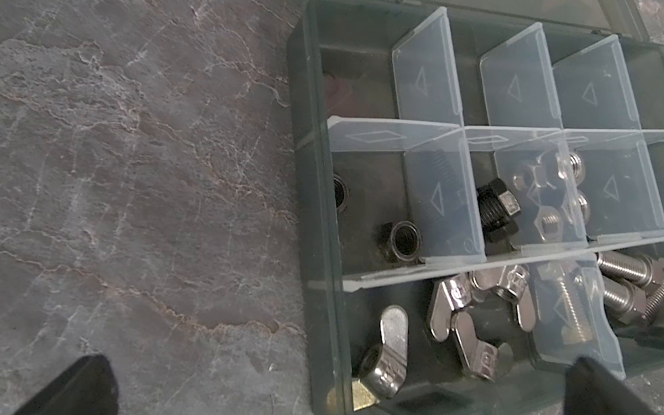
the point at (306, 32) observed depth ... 0.209m
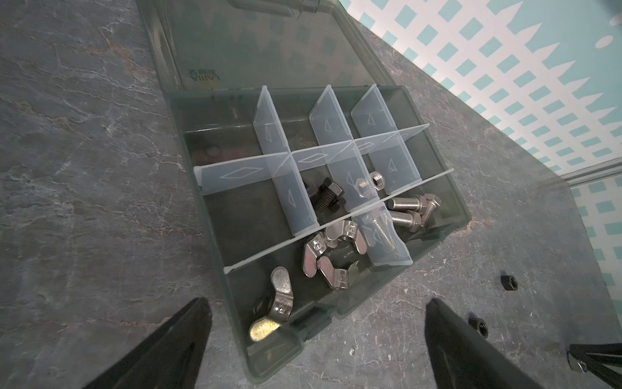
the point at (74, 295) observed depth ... 0.142m
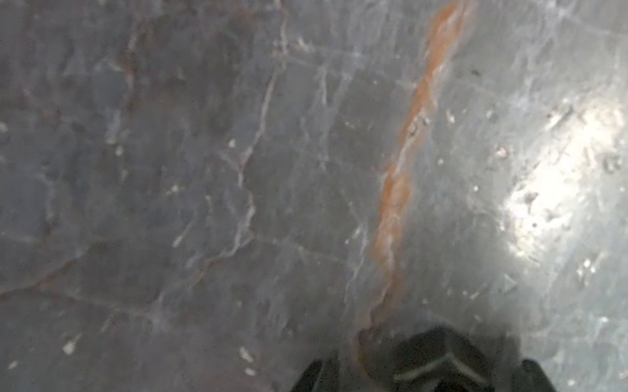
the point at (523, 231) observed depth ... 0.087m
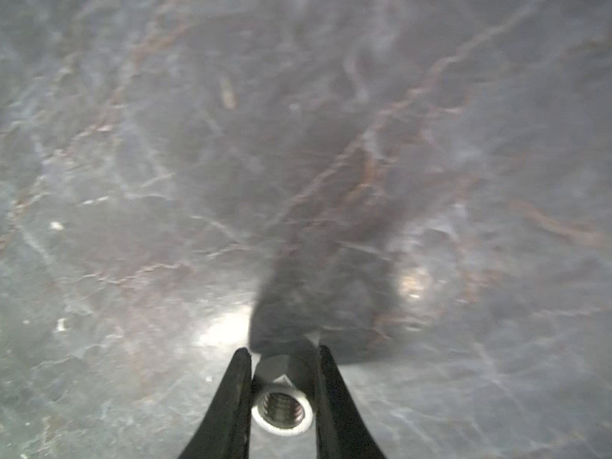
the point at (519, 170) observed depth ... 0.075m
